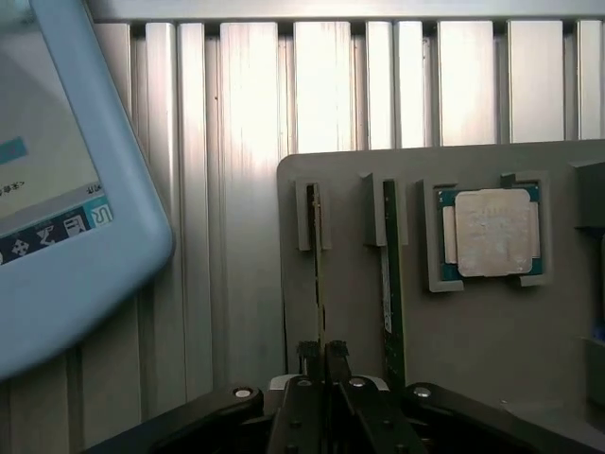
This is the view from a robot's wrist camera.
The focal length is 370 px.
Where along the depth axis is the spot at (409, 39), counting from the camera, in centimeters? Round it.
20 centimeters
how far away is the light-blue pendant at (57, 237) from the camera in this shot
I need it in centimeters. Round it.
16 centimeters
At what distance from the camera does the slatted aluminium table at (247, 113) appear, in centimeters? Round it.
20 centimeters
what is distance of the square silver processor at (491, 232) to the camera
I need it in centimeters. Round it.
18 centimeters
